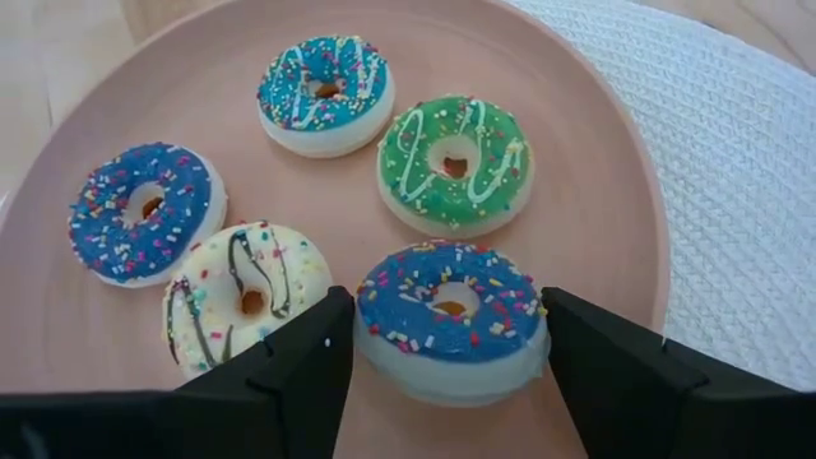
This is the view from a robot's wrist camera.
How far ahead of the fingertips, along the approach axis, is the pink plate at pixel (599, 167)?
Around 0.027m
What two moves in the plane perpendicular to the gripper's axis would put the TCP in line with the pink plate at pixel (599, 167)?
Right: 0.048m and up: 0.031m
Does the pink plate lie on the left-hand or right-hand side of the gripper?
Right
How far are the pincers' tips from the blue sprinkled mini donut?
Around 0.014m
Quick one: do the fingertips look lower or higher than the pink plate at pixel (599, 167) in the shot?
Lower
